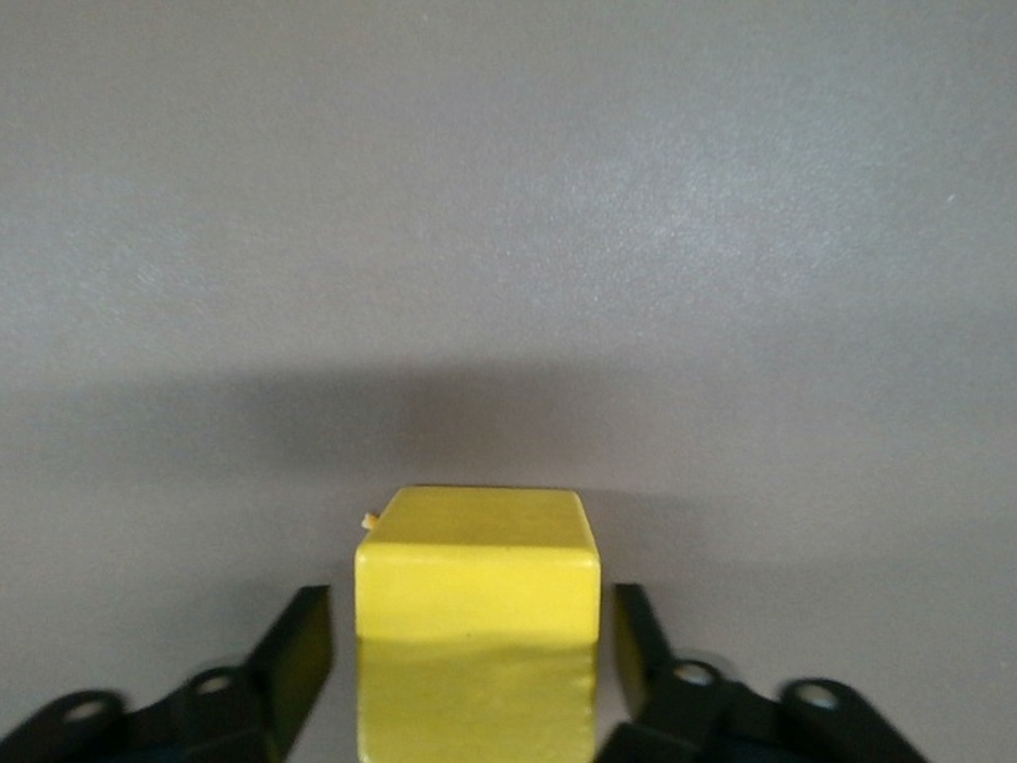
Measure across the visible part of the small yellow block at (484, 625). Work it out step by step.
Real span ≈ 4.8 cm
Edge pixels: (356, 625), (598, 625)
Apparent span = 598 − 356 = 242 px
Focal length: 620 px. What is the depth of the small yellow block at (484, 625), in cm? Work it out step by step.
Depth = focal length × real span / apparent span = 620 × 4.8 / 242 = 12.3 cm
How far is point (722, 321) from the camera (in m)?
0.16
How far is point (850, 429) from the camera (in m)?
0.16
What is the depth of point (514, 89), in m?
0.16
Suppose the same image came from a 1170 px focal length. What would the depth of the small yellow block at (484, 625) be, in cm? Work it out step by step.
Depth = focal length × real span / apparent span = 1170 × 4.8 / 242 = 23.2 cm
